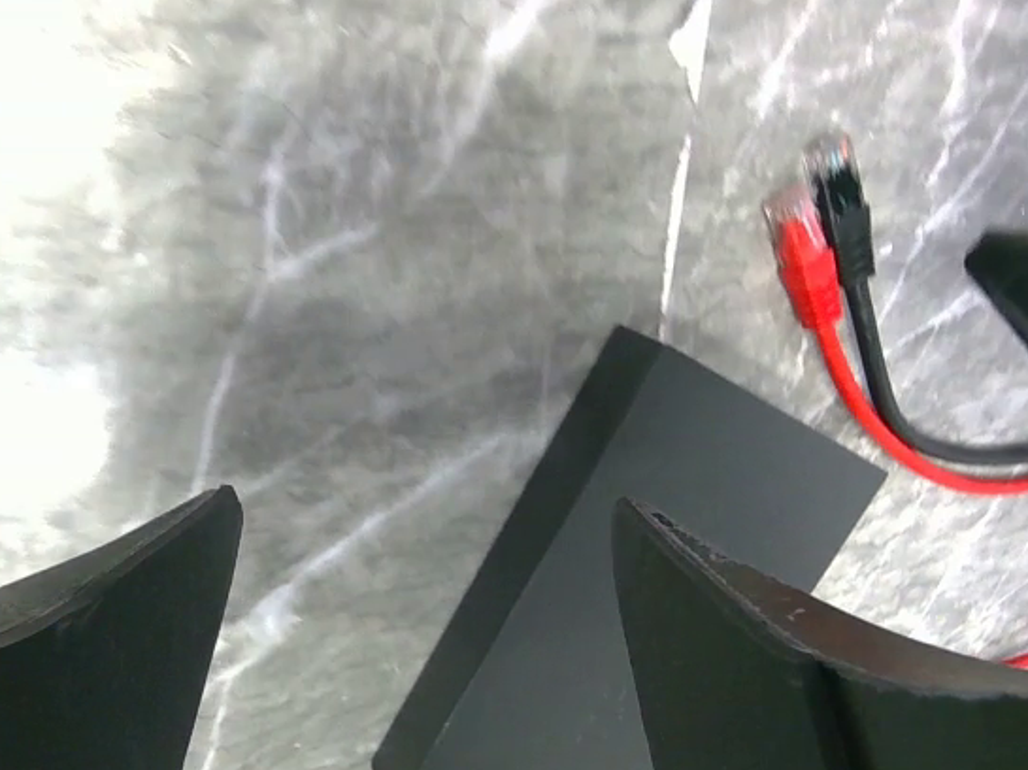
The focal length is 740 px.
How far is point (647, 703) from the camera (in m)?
0.124
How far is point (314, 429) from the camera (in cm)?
19.2
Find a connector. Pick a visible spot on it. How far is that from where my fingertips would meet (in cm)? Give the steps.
Where the fingertips would meet: pixel (422, 511), depth ≈ 14.9 cm
Connector: pixel (791, 219), depth ≈ 20.6 cm
Ahead = object depth − fingertip depth = 20.6 − 14.9 = 5.7 cm
Right of the fingertips ≈ 10.1 cm
Down from the fingertips ≈ -7.5 cm
Total distance = √(ahead² + right² + down²) = √(5.7² + 10.1² + (-7.5)²) = 13.8 cm
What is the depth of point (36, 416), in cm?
17.0
